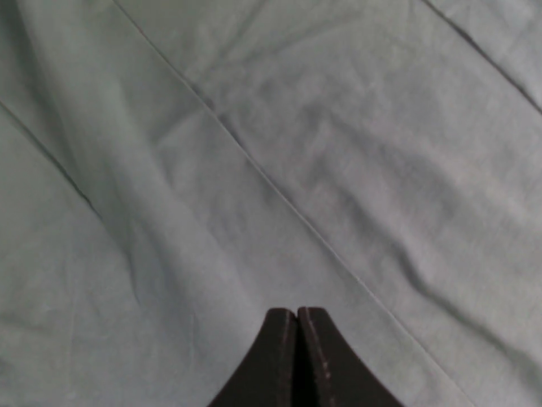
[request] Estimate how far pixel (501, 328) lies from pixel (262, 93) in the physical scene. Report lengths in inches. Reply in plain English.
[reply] approx 7.5 inches
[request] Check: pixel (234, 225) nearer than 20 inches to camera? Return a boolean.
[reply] True
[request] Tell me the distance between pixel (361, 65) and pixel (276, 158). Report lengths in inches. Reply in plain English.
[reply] It comes to 3.1 inches.
